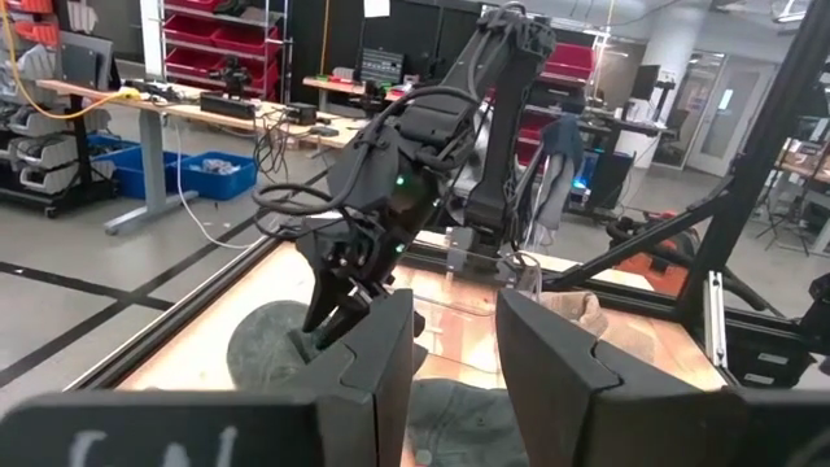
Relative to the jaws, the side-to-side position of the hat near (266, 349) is 17.4 cm to the left.
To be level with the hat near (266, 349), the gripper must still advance 28.3 cm.
